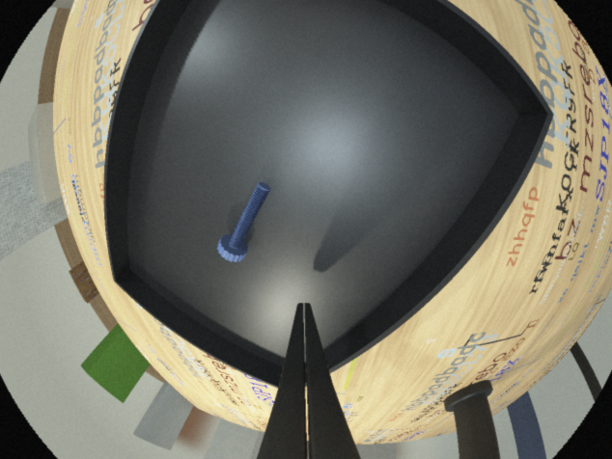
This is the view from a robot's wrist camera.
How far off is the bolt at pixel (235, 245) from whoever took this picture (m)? Somewhere near 0.122 metres.
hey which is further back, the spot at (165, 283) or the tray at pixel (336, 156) The spot at (165, 283) is farther.
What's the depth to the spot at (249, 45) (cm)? Depth: 8.3 centimetres.
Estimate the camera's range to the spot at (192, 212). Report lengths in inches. The depth is 5.3 inches.
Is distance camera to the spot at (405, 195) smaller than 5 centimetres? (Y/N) N
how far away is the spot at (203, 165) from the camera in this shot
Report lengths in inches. About 4.6 inches.
